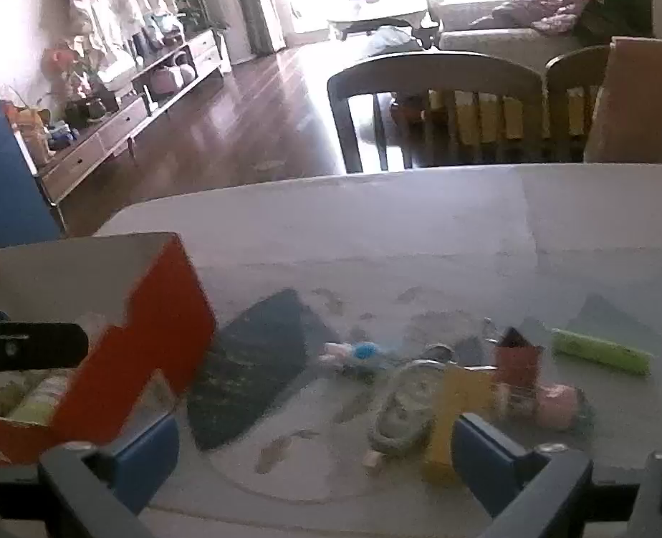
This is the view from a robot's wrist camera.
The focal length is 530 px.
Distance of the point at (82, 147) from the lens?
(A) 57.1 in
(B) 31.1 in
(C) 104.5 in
C
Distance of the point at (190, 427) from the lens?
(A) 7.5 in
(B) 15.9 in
B
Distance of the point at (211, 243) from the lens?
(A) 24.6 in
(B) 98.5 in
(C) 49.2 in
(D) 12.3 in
A
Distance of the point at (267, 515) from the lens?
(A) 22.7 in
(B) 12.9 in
B
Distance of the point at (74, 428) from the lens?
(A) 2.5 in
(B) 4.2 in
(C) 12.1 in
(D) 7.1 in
C
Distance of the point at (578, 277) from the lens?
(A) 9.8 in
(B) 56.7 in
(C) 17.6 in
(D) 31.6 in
C
